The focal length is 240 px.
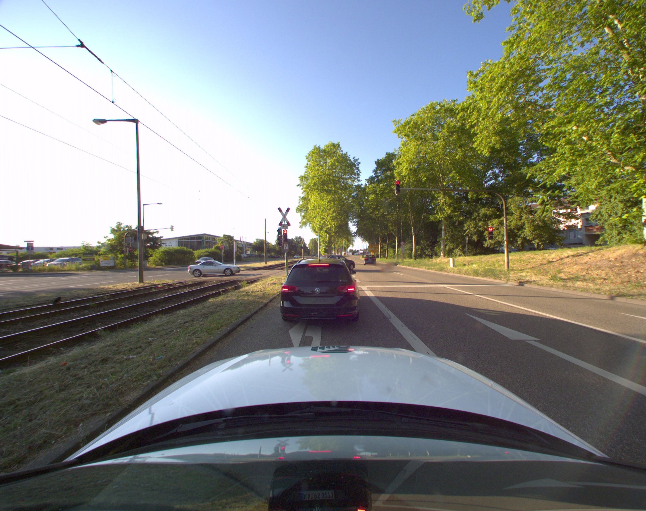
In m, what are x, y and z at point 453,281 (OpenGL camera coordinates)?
(6.91, -1.49, -13.25)

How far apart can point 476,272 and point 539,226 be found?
14234 mm

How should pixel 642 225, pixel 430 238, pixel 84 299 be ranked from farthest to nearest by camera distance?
pixel 430 238 > pixel 642 225 > pixel 84 299

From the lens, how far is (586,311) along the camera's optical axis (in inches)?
243

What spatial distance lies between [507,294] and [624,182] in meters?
12.4

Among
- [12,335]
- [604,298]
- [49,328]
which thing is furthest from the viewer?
[604,298]

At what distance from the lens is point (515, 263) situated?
16.6m

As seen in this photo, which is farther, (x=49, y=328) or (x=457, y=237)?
(x=457, y=237)

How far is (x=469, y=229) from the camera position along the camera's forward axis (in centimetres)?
2801

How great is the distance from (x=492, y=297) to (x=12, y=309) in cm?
1602

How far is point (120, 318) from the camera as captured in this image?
6634mm

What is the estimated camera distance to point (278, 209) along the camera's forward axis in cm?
1563

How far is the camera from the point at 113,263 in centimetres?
3402

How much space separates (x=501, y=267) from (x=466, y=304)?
11890 millimetres

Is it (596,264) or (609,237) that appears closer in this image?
(596,264)

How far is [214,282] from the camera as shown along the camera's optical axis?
15.1 m

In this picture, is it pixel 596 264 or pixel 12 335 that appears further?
pixel 596 264

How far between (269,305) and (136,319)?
3.25m

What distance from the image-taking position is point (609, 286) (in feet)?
29.1

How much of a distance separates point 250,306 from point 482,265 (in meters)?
18.9

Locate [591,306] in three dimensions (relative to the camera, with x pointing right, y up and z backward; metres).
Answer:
(7.44, -1.44, -6.81)

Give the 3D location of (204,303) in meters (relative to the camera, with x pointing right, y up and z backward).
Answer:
(-3.88, -1.53, -7.60)

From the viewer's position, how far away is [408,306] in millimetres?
7043
